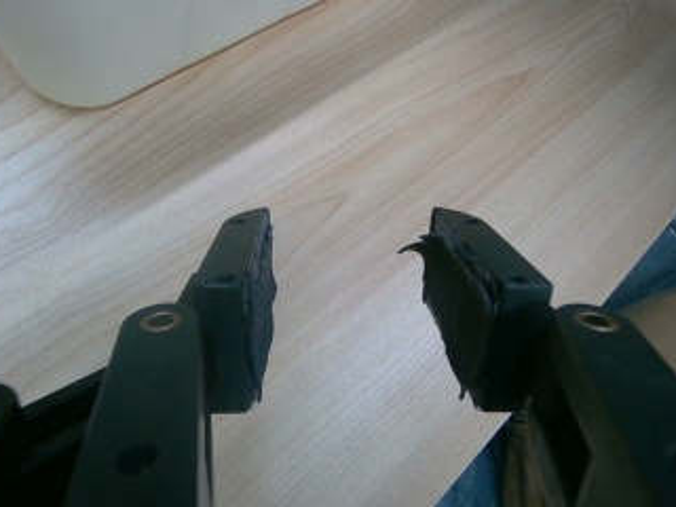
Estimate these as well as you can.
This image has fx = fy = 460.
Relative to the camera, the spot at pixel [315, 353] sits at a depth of 7 inches.
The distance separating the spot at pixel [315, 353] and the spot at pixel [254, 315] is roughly 4 inches.
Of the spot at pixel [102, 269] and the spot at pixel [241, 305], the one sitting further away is the spot at pixel [102, 269].
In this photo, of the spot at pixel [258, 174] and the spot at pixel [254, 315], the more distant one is the spot at pixel [258, 174].
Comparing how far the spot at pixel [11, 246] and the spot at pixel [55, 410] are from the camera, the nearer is the spot at pixel [55, 410].
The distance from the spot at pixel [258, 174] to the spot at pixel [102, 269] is 3 inches.
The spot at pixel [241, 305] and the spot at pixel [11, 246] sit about 5 inches from each other.
